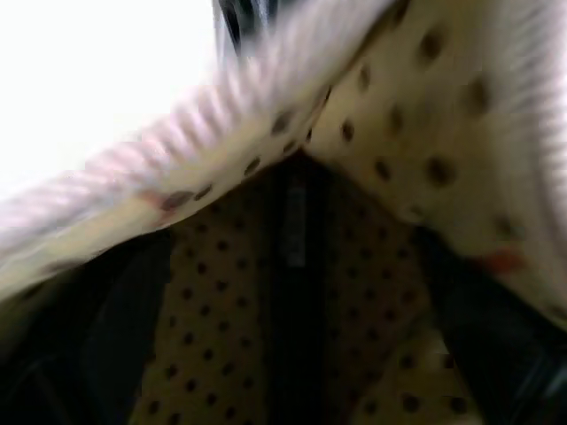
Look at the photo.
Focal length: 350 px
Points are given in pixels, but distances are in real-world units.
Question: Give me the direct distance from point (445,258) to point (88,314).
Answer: 0.072m

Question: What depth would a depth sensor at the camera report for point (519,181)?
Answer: 0.053m

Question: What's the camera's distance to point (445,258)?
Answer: 0.077m

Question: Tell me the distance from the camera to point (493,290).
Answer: 0.069m

